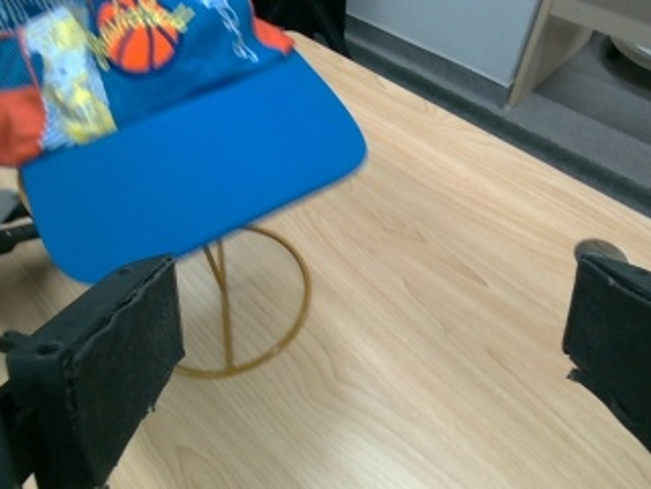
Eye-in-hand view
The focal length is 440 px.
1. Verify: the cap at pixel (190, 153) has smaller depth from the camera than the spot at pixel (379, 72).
Yep.
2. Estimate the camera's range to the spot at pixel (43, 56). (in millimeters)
The spot at pixel (43, 56) sits about 197 mm away.
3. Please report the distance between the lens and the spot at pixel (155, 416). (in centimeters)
Roughly 33.7 cm from the viewpoint.
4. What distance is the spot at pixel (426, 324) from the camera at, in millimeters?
It's 379 mm away.
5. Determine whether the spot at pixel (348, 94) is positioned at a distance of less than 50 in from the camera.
Yep.
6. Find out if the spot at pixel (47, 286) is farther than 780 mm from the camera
Nope.
